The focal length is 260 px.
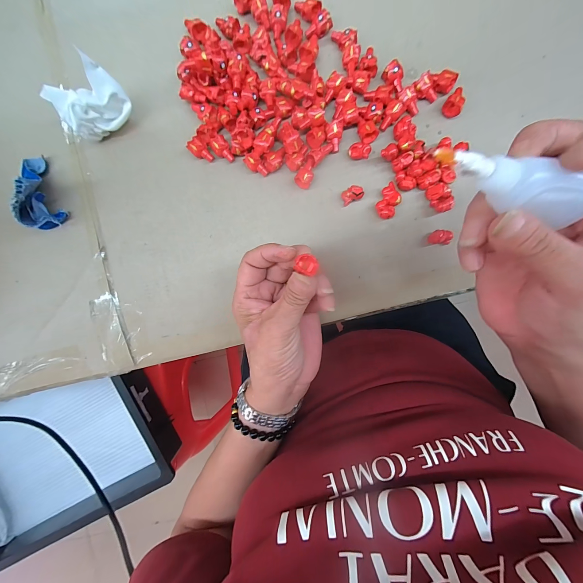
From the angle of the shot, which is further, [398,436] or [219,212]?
[219,212]

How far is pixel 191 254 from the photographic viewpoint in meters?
0.265

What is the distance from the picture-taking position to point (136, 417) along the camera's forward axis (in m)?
0.451

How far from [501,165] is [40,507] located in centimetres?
91.9

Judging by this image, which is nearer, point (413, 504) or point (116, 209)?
point (413, 504)

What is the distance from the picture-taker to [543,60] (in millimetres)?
245

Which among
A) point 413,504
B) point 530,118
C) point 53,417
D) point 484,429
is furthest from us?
point 53,417

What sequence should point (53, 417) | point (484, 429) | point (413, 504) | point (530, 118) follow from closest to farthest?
1. point (413, 504)
2. point (484, 429)
3. point (530, 118)
4. point (53, 417)

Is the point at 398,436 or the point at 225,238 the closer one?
the point at 398,436

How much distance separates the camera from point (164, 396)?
1.755ft

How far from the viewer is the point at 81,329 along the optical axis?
27.3 cm

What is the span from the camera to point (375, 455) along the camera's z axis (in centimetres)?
19.0

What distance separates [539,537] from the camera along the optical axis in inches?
5.58

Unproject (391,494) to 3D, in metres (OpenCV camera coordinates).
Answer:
(0.062, 0.126, 0.162)

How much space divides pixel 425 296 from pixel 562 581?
0.196 meters

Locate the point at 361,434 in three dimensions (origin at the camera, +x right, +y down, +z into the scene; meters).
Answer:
(0.056, 0.115, 0.210)

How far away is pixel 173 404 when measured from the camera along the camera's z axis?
0.545 m

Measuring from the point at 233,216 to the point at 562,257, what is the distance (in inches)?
9.54

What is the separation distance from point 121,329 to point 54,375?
9.2 centimetres

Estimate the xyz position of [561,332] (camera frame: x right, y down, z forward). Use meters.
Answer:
(0.152, 0.023, 0.147)

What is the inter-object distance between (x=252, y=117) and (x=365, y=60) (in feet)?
0.382

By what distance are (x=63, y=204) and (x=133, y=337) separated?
15.5cm

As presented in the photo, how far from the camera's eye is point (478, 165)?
123 mm
